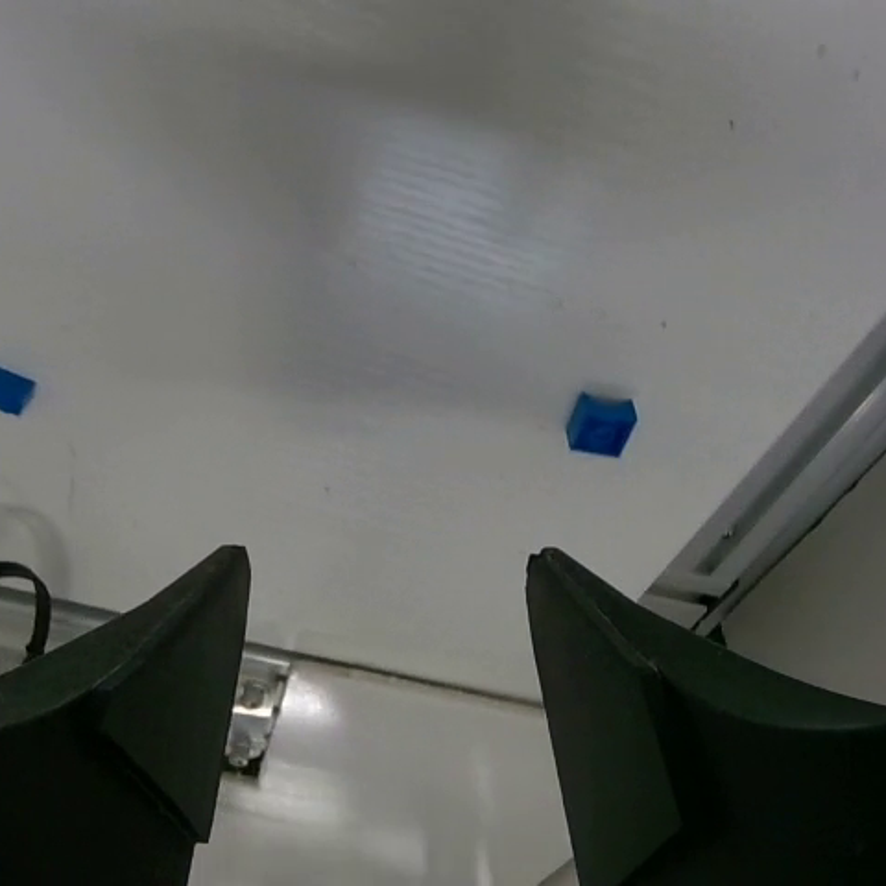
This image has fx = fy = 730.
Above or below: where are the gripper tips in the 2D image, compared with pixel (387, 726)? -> Above
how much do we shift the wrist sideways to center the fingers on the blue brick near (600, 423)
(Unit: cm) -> Right by 6.2 centimetres
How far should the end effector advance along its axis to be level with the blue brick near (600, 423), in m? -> 0.062 metres
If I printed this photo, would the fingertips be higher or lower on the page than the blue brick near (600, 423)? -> Lower
